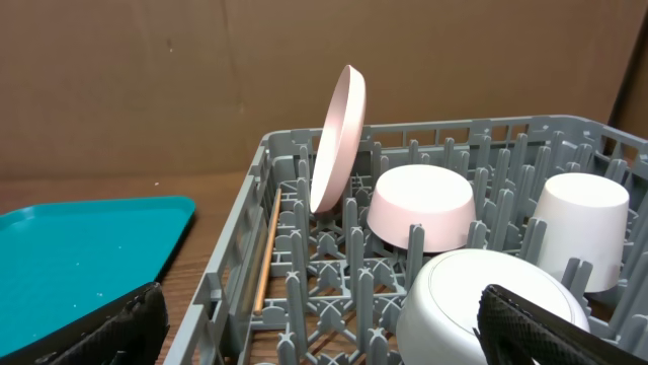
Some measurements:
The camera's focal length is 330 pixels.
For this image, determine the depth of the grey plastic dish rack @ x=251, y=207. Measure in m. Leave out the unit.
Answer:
0.340
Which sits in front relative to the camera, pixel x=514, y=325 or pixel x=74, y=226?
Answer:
pixel x=514, y=325
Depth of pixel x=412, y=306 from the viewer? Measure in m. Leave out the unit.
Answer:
0.213
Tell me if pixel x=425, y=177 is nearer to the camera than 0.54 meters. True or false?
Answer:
true
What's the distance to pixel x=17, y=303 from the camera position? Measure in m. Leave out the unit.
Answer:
0.350
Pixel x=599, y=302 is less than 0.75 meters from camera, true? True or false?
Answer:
true
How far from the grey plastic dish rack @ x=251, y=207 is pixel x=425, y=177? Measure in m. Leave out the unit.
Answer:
0.184
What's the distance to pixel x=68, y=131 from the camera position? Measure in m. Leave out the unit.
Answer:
0.613
